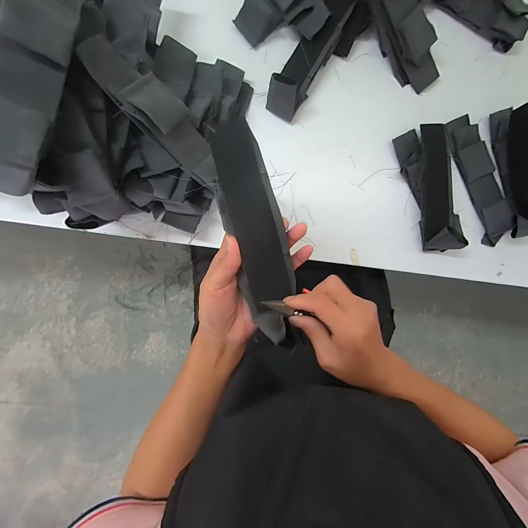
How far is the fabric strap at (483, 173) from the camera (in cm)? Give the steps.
Opposite edges: (456, 118), (498, 240)
Real span ~ 20.7 cm
Span in the image = sqrt((498 - 456)**2 + (240 - 118)**2) = 129 px
Focal length ~ 260 px
Depth = focal length * real span / span in the image = 260 * 20.7 / 129 = 41.7 cm
